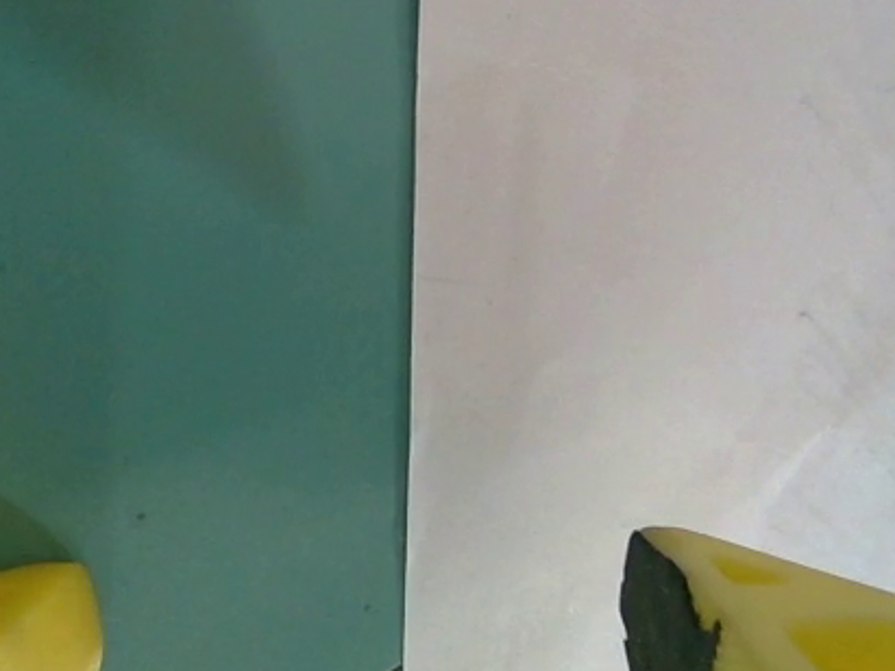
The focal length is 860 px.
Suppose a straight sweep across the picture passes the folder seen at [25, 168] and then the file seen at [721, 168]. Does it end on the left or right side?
right
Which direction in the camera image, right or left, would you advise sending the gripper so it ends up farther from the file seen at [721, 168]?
left
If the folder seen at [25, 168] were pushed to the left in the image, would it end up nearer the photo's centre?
no
